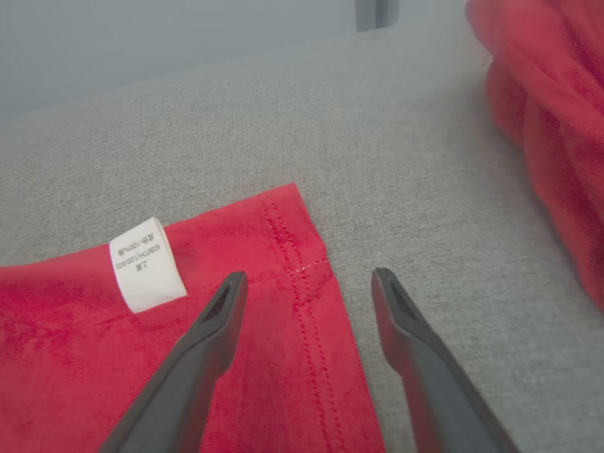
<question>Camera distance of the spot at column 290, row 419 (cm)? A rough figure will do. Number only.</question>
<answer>10</answer>
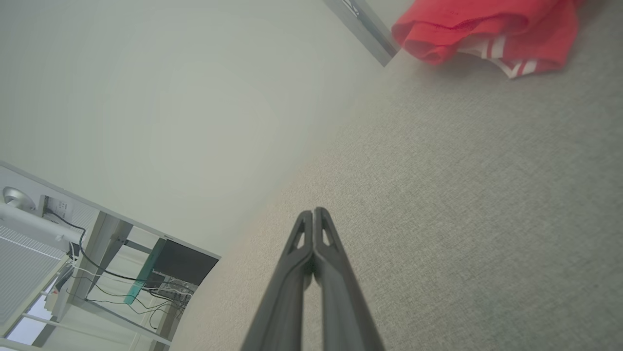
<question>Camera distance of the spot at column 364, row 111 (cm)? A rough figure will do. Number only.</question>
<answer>36</answer>
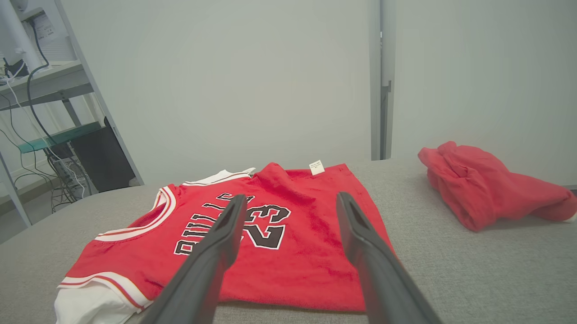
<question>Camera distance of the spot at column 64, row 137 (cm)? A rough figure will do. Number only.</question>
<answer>116</answer>
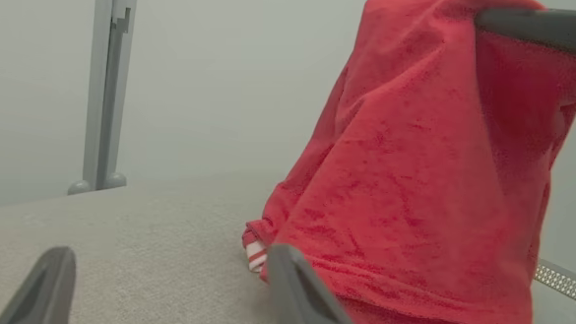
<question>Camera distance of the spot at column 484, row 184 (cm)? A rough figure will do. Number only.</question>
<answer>31</answer>
